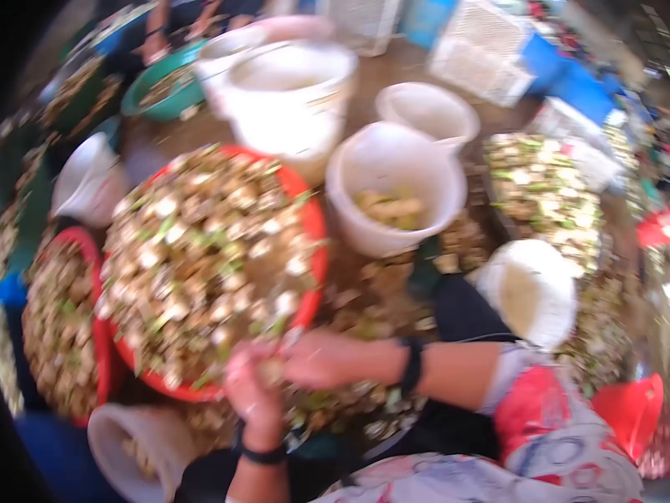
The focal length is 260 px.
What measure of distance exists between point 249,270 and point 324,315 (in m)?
0.228

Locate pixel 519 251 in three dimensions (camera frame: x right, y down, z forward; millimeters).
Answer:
(480, -2, 554)

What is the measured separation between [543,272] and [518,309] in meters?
0.138

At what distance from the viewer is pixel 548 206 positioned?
0.581m

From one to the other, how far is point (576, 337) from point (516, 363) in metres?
0.824

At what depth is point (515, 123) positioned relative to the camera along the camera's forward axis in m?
1.088

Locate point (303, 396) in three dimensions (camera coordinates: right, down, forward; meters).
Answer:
(-0.086, 0.347, 0.550)

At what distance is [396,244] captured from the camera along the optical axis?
1.816 ft

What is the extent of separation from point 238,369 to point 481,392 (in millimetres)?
258

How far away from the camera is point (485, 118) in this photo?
1175mm

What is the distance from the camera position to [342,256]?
684 mm

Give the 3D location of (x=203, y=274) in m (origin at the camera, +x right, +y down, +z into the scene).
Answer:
(-0.257, 0.042, 0.455)

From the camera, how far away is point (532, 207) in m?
0.592

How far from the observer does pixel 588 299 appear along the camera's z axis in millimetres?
654

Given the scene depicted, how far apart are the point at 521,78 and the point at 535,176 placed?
83.8 centimetres

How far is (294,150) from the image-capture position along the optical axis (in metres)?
0.599

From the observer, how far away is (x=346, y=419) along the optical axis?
21.32 inches
